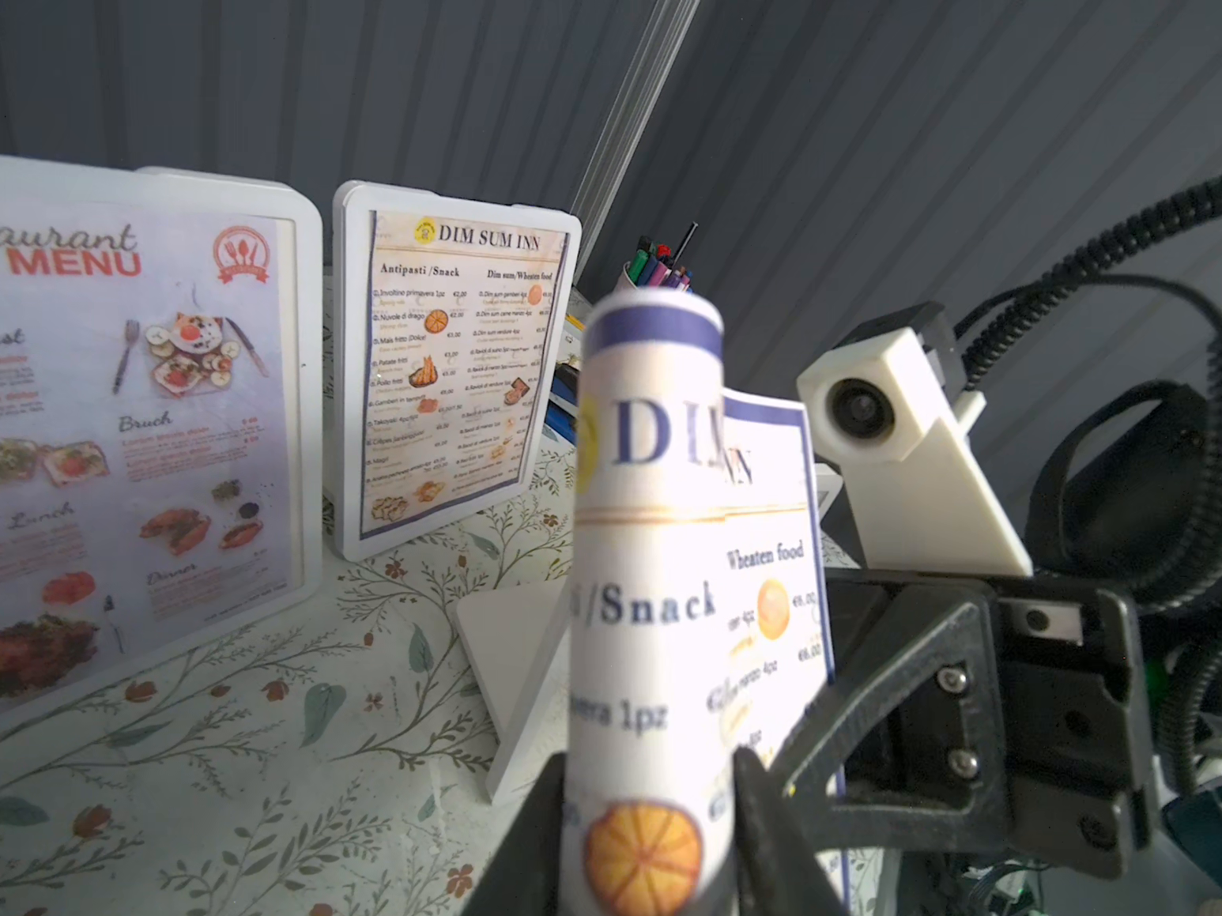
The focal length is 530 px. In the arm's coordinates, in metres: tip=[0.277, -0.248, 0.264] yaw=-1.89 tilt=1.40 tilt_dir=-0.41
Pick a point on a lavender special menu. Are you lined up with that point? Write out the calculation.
Lavender special menu: at (92, 505)
Going straight down, the gripper lands at: (649, 773)
Offset right in the image ≈ -0.176 m
Offset up in the image ≈ 0.113 m
Image right, in the arm's axes = (cos(yaw), sin(yaw)) = (cos(-1.89), sin(-1.89)) = (-0.314, -0.949)
Image up, in the arm's axes = (-sin(yaw), cos(yaw)) = (0.949, -0.314)
Move = offset right × image right + offset up × image up = -0.176 × (-0.314, -0.949) + 0.113 × (0.949, -0.314) = (0.163, 0.132) m
Goal = tip + move = (0.277, -0.248) + (0.163, 0.132) = (0.440, -0.116) m
Length of the move = √(0.163² + 0.132²) = 0.210 m
Lined up (within 0.02 m)? 0.210 ≥ 0.02, so no
